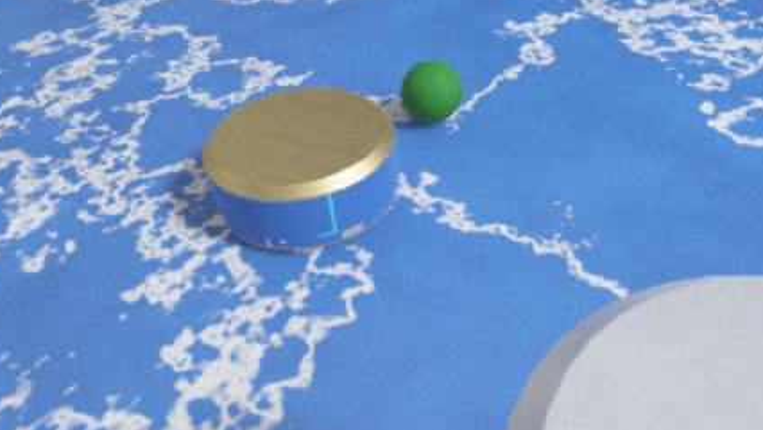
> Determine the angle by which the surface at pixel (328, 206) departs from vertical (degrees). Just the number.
0
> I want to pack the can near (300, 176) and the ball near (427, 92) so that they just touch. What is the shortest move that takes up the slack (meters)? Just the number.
0.03
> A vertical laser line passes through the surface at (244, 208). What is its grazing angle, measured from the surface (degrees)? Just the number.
0
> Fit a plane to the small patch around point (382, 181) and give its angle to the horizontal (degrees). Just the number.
90
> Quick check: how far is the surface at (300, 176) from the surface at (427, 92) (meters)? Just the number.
0.10
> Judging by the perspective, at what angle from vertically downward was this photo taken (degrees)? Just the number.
49
